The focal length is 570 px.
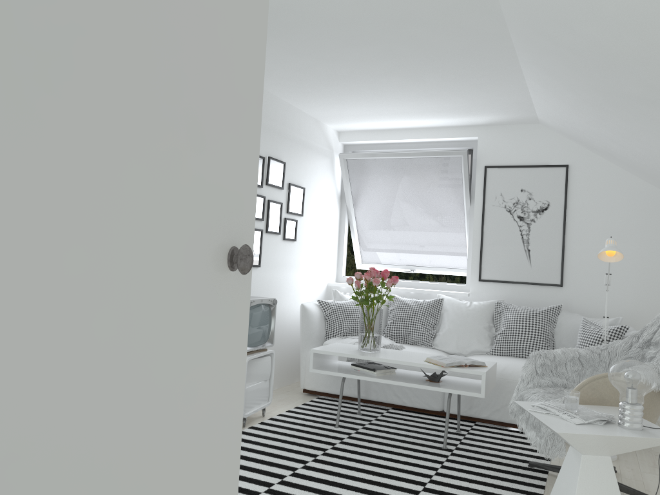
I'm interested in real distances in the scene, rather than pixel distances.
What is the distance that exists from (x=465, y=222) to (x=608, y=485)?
11.3 ft

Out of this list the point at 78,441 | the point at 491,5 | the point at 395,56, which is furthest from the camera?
the point at 395,56

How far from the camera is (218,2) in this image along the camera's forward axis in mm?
727

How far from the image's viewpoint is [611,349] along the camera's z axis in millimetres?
3377

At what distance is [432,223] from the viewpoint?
578 centimetres

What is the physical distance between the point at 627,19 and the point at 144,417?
7.69ft

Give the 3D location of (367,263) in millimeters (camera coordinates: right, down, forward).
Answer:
(417, 174, 6316)

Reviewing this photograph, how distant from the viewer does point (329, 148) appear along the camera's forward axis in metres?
5.75

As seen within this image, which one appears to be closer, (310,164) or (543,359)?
(543,359)

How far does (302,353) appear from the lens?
15.9 feet

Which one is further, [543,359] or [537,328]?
[537,328]

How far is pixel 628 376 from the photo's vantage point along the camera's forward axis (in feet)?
7.59

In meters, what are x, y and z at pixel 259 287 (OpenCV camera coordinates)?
(-0.57, 0.32, 4.65)

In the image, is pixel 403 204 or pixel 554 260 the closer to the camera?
pixel 554 260

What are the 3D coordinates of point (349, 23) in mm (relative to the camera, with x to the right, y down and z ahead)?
(108, -1270, 3240)

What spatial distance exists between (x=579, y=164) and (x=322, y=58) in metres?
2.57

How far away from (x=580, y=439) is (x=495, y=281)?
9.89 feet

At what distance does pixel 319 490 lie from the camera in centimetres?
282

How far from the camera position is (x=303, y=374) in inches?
190

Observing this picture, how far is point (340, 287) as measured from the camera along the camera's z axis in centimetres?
587

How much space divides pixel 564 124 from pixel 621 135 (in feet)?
2.46

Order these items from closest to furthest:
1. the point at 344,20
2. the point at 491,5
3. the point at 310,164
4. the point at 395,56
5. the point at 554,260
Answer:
the point at 491,5, the point at 344,20, the point at 395,56, the point at 554,260, the point at 310,164

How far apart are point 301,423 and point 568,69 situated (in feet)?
9.21
